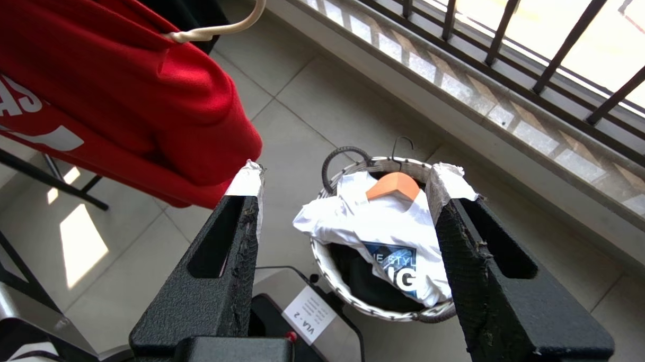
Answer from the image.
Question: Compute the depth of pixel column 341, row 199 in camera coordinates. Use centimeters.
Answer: roughly 70 centimeters

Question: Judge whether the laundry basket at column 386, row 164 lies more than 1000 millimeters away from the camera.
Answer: no

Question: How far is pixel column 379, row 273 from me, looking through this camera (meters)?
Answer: roughly 0.62 meters

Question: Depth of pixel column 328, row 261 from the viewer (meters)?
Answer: roughly 0.68 meters

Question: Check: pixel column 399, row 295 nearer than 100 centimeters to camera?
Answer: yes

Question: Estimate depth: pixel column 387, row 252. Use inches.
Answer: roughly 25 inches

